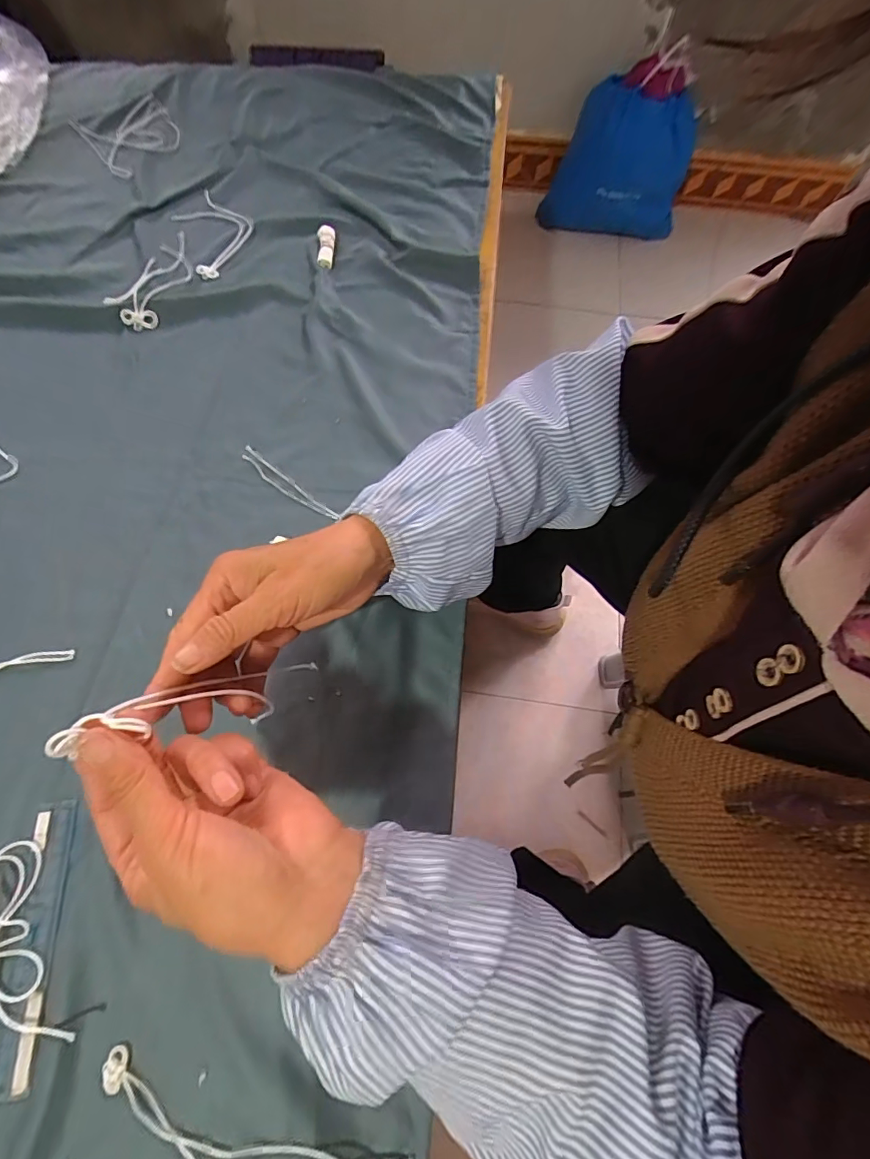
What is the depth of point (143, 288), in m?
0.532
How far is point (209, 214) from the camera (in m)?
0.575
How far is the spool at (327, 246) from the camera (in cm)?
55.2
